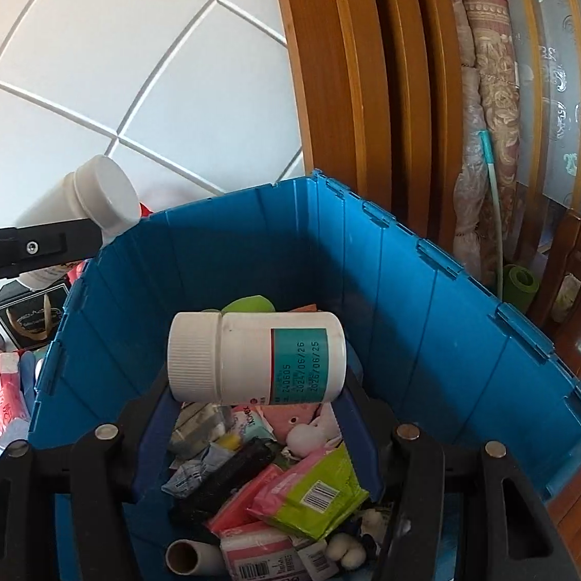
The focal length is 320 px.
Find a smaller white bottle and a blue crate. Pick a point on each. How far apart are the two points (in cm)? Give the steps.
Smaller white bottle: at (255, 358), depth ≈ 9.8 cm
Blue crate: at (450, 312), depth ≈ 26.3 cm
Offset in the image plane ≈ 18.9 cm
Depth offset = 26.3 − 9.8 = 16.5 cm
Straight-line distance = √(offset in the image plane² + depth offset²) = √(18.9² + 16.5²) = 25.1 cm
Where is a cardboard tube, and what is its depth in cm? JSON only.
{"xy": [189, 556], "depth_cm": 26.6}
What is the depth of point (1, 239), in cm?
8.3
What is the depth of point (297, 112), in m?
0.664
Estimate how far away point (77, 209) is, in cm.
13.0
